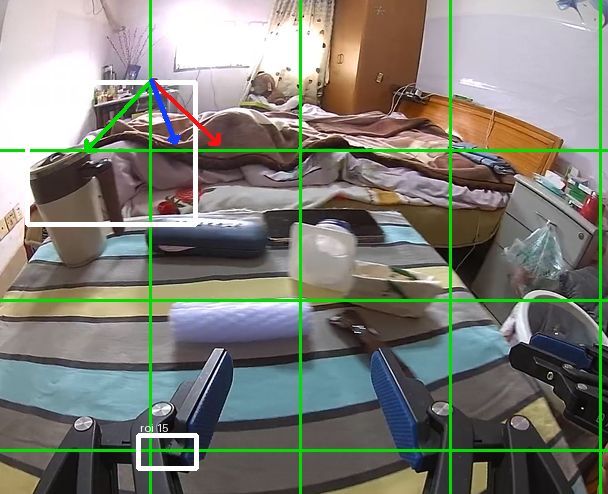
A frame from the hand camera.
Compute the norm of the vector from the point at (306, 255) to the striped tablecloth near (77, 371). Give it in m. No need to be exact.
0.24 metres.

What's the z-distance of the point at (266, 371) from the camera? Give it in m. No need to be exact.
0.19 metres.

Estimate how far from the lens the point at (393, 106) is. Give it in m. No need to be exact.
1.97 metres.

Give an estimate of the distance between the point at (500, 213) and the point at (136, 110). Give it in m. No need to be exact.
2.66 metres.

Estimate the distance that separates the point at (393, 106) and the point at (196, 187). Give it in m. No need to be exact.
1.85 metres.

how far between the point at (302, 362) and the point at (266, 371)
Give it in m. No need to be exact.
0.03 metres.

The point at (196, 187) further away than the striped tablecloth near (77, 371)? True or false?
True.

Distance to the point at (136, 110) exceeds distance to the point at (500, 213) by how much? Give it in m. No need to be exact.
1.00 metres.

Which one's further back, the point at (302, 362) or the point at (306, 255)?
The point at (306, 255).

